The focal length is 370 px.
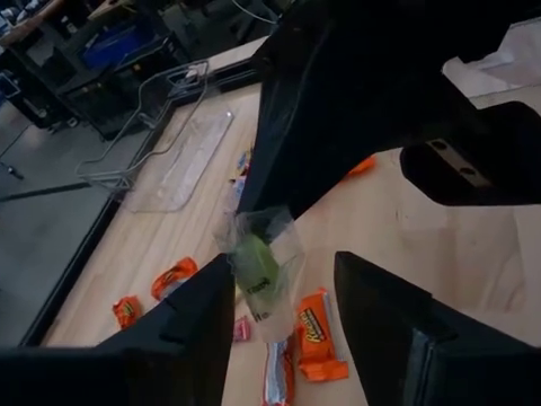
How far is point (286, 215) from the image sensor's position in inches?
4.66

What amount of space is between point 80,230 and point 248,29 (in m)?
2.150

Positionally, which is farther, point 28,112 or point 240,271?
point 28,112

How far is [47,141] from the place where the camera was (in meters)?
3.814

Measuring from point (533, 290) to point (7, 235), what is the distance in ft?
11.284

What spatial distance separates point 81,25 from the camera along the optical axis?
328.1cm

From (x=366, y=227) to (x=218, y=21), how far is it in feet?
12.506

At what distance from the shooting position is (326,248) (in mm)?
391

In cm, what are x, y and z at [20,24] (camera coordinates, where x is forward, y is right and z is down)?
(284.2, -204.4, -146.5)

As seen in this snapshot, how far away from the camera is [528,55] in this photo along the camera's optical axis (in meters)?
0.439

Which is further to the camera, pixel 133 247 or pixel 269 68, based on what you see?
pixel 133 247

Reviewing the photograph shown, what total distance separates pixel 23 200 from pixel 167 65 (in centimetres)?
191.3

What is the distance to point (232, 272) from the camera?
4.00 inches

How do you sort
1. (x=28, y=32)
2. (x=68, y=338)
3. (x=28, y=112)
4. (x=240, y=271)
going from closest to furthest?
(x=240, y=271) → (x=68, y=338) → (x=28, y=32) → (x=28, y=112)

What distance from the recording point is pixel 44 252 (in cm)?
236.4

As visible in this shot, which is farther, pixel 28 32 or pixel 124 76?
pixel 28 32

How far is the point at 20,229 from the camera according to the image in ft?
9.056

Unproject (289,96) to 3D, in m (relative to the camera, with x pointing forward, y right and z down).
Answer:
(0.124, 0.006, -0.036)

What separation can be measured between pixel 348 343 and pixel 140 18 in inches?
142.29

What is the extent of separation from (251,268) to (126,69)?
107.77 inches

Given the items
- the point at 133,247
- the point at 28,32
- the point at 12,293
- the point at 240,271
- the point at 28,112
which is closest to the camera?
the point at 240,271

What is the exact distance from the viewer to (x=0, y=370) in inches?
1.33

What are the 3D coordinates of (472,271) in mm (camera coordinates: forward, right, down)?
(314, 168, 57)
